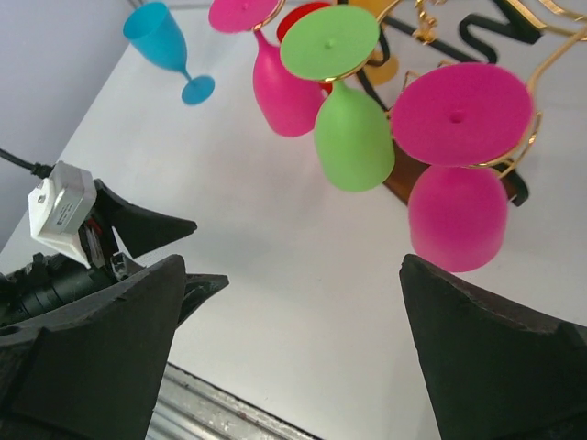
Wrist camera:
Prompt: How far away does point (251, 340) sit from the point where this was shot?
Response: Around 48.0 cm.

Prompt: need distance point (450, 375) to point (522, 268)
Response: Around 38.2 cm.

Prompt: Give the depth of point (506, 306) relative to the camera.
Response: Around 9.0 cm.

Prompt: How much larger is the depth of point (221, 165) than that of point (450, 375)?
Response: Around 51.5 cm.

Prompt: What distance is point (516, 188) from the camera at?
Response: Around 38.7 cm.

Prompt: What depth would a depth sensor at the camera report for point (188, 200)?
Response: Around 61.1 cm.

